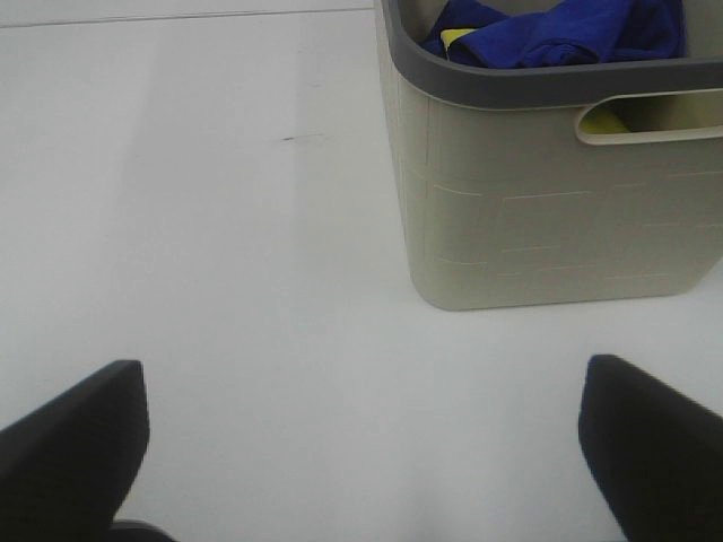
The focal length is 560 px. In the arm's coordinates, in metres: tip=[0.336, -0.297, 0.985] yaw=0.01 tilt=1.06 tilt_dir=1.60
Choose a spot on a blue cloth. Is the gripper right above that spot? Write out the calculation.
Blue cloth: pixel (554, 27)
Going straight down, the gripper lands: below the image
Error right in the image ~ 0.143 m
Error up in the image ~ 0.338 m
Image right, in the arm's axes = (cos(yaw), sin(yaw)) = (cos(0.01), sin(0.01)) = (1.000, 0.010)
Image up, in the arm's axes = (-sin(yaw), cos(yaw)) = (-0.010, 1.000)
Move = error right * image right + error up * image up = 0.143 * (1.000, 0.010) + 0.338 * (-0.010, 1.000) = (0.140, 0.339) m
New position = tip + move = (0.336, -0.297) + (0.140, 0.339) = (0.476, 0.042) m
Length of the move = sqrt(0.140**2 + 0.339**2) = 0.367 m
Lined up (within 0.02 m)? 0.367 >= 0.02, so no
